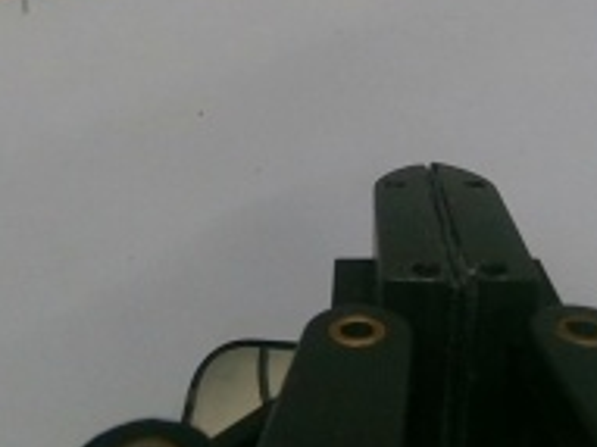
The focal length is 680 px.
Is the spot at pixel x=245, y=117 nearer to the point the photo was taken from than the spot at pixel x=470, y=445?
nope

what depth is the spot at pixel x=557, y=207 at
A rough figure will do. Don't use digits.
one hundred forty-one millimetres

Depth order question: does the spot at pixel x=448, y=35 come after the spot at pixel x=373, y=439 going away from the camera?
yep

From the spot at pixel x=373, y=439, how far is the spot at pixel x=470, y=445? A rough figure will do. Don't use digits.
twenty-five millimetres

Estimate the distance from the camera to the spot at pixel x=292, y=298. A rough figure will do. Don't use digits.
one hundred thirty-eight millimetres

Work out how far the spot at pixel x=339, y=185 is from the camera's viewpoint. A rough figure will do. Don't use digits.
one hundred fifty millimetres

